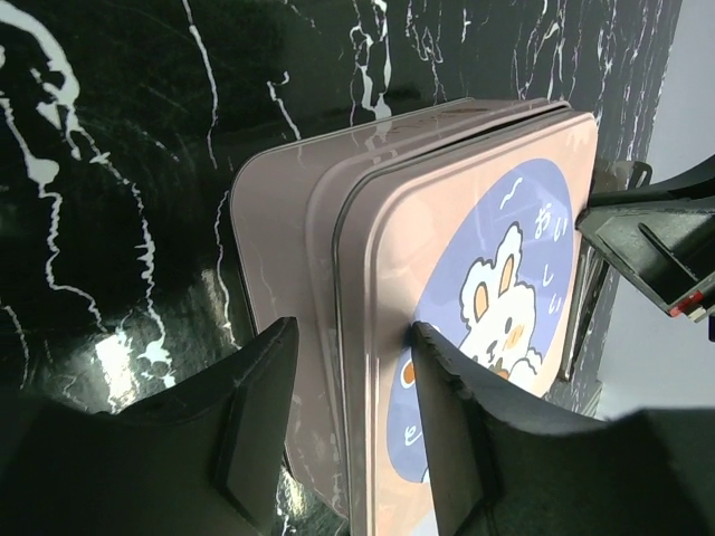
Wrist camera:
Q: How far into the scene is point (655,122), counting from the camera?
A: 23.9 inches
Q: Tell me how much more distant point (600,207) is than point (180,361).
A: 3.0 inches
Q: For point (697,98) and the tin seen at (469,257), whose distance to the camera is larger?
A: point (697,98)
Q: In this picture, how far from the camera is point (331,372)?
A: 5.8 inches
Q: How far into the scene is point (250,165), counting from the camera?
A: 6.2 inches
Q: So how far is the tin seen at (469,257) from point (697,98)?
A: 25.4 inches
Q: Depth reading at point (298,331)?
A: 6.1 inches
